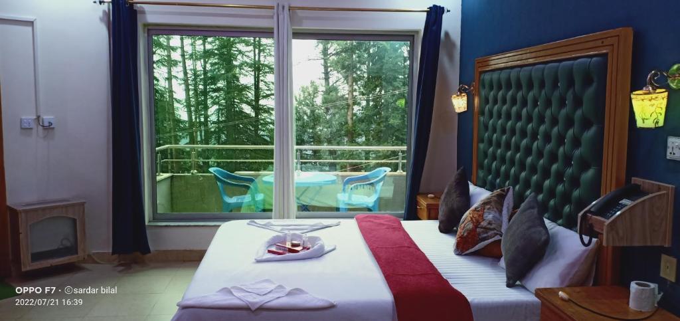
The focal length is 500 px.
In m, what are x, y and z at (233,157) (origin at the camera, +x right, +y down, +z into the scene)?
(-1.00, -0.03, 4.68)

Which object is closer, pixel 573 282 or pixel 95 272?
pixel 573 282

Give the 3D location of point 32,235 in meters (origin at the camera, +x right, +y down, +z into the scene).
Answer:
(-2.46, 0.60, 4.02)

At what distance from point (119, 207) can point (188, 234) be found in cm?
63

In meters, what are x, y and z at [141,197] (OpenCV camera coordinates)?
(-1.70, 0.32, 4.29)

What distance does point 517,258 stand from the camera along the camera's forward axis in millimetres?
2486

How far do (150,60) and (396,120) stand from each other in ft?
7.55

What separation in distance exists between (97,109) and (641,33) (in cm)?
398

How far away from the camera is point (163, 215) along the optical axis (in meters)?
4.65

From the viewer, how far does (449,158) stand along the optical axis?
15.4 ft

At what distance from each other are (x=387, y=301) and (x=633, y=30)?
1634mm

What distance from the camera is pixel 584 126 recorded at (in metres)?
2.51

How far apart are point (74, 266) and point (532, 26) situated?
409cm

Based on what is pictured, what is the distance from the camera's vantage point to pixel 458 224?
3.56 metres

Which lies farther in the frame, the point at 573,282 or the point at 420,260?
the point at 420,260

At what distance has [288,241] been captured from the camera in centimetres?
307

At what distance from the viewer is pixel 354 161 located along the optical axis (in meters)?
4.77

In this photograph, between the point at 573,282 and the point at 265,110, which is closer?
the point at 573,282

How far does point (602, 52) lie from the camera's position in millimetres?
2369

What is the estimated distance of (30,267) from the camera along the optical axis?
3.91 m

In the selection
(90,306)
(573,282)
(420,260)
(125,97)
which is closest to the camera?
(573,282)

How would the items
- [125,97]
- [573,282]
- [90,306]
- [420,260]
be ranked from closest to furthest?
[573,282] → [420,260] → [90,306] → [125,97]

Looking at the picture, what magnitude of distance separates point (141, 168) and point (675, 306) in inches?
154
